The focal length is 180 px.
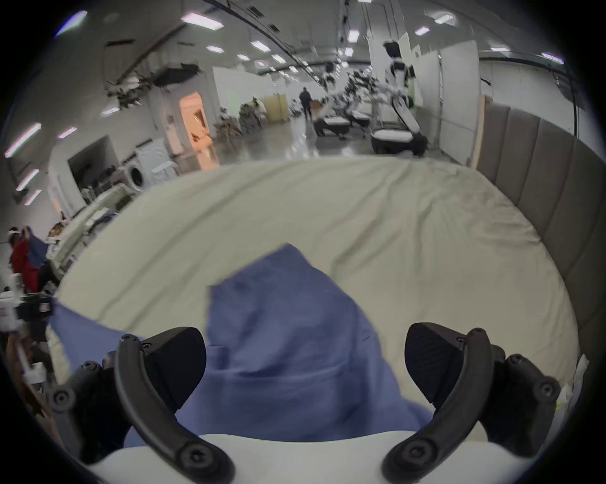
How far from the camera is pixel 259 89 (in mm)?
5290

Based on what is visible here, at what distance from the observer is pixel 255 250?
32.5 centimetres

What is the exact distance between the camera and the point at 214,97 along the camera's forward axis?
4.708 meters

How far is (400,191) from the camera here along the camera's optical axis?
42.9 cm

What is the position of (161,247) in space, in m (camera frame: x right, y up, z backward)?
(-0.370, -0.015, -0.377)

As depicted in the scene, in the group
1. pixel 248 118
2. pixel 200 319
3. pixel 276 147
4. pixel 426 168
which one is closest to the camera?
pixel 200 319

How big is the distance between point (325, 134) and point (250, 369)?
3.832 metres

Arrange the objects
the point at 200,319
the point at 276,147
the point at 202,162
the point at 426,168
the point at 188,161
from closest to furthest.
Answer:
the point at 200,319 < the point at 426,168 < the point at 276,147 < the point at 202,162 < the point at 188,161

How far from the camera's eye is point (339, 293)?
0.235m

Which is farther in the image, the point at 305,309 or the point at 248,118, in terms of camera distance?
the point at 248,118

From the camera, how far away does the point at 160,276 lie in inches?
11.82

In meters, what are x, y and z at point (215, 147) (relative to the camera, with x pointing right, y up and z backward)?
(-2.747, 2.959, -4.705)

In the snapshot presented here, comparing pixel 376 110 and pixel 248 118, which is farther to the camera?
pixel 248 118

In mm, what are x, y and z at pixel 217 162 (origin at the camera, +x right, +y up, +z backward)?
(-1726, 1613, -3156)

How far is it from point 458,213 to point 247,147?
172.23 inches

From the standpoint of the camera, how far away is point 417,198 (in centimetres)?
39.7

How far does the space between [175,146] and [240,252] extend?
8.468m

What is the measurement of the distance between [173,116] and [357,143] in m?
7.733

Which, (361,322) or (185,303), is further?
(185,303)

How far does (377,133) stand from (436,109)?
146.7 centimetres

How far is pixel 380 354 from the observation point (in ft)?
0.547

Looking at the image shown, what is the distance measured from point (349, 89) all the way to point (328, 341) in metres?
4.002

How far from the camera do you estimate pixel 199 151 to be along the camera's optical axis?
16.411 ft
